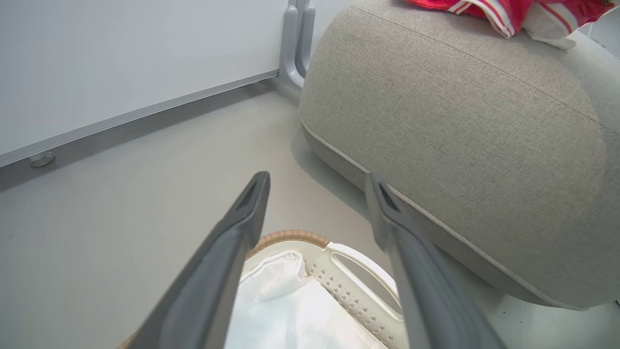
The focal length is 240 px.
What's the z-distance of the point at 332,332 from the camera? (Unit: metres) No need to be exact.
0.27 metres
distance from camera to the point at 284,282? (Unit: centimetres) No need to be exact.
29 centimetres
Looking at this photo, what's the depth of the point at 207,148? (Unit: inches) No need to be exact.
20 inches
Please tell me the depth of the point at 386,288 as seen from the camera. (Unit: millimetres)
235 millimetres
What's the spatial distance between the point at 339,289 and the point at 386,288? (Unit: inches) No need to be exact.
3 inches
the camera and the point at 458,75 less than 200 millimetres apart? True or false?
false
